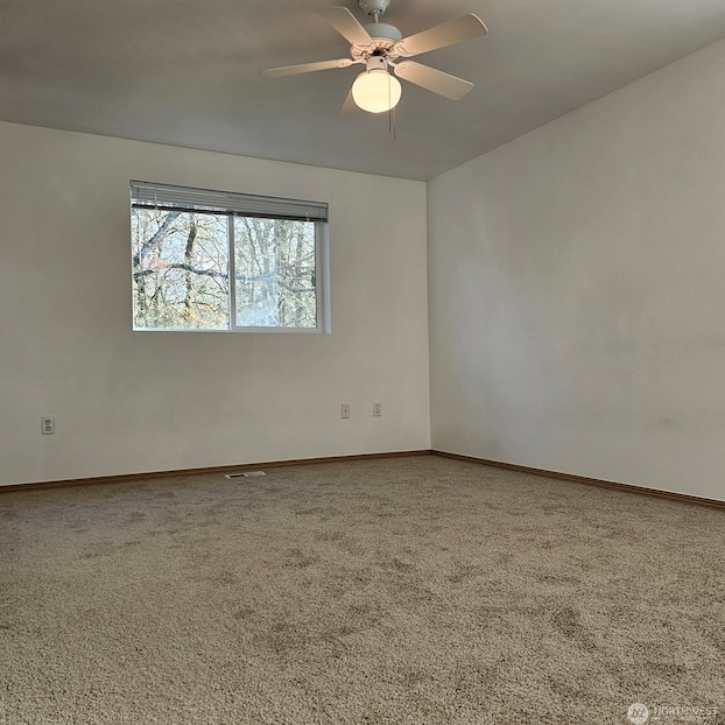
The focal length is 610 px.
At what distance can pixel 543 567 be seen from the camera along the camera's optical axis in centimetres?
206

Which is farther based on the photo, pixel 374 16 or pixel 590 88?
pixel 590 88

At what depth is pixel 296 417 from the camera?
4.56m

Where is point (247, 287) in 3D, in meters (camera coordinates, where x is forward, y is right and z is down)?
(4.52, -0.85, -0.56)

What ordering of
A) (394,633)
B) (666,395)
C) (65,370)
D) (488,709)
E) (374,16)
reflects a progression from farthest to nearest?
(65,370)
(666,395)
(374,16)
(394,633)
(488,709)

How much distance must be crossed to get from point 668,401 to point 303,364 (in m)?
2.49

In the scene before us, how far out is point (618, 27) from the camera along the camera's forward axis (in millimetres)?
2795

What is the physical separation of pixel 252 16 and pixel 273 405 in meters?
2.58

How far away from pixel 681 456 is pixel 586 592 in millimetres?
1628

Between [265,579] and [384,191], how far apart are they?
3.68m

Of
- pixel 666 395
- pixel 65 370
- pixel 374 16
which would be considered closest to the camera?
pixel 374 16

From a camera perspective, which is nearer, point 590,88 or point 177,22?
point 177,22

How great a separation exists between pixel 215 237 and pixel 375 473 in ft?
6.72

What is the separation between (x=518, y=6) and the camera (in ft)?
8.57

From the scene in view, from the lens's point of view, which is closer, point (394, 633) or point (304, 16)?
point (394, 633)

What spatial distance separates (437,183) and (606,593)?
3.85 metres

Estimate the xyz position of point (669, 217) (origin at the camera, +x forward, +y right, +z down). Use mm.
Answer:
(3163, 1591, -752)

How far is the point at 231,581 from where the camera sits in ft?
6.44

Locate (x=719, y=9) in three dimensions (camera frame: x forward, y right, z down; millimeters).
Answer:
(2669, 1558, -1538)

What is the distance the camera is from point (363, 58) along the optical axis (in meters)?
2.58

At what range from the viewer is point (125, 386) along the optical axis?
3997 millimetres

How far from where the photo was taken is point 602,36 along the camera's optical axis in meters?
2.87

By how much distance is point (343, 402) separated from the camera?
15.5 feet
